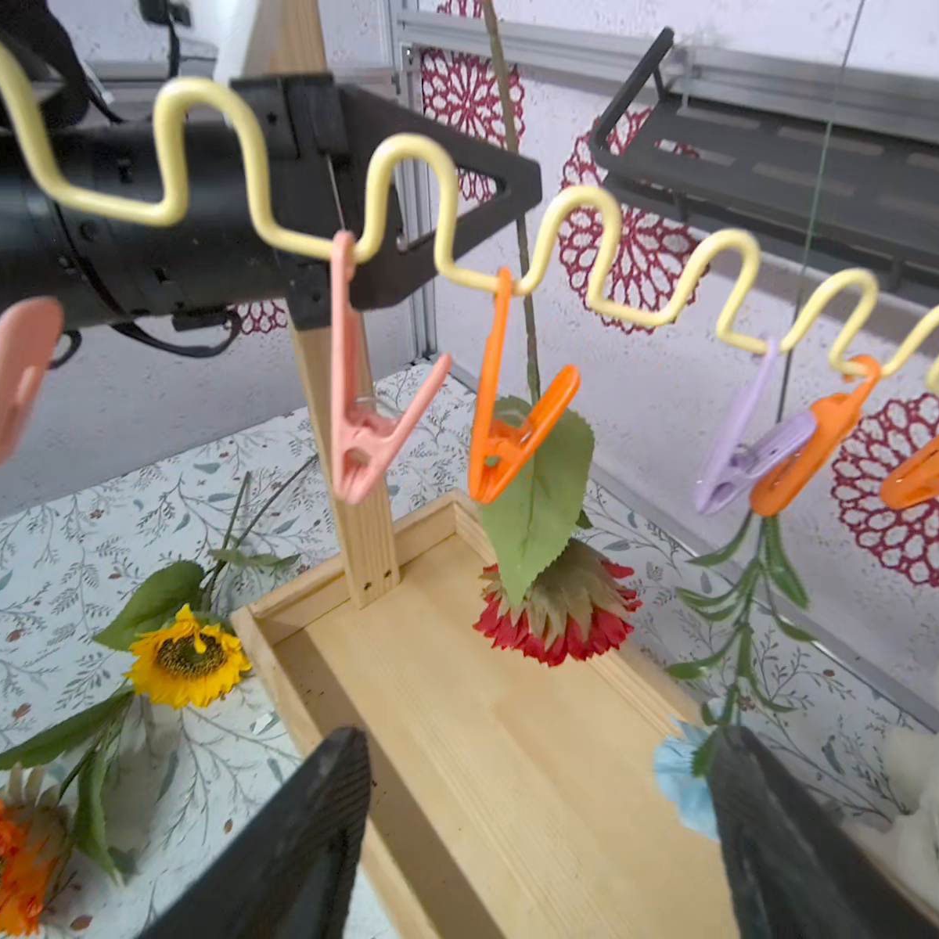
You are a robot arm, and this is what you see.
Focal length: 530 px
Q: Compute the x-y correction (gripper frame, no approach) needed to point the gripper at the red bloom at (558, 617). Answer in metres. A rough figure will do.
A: right 0.01 metres / down 0.15 metres
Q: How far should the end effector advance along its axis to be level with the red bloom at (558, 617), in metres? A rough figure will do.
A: about 0.20 metres
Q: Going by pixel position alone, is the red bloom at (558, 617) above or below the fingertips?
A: above
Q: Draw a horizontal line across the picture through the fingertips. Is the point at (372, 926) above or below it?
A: below
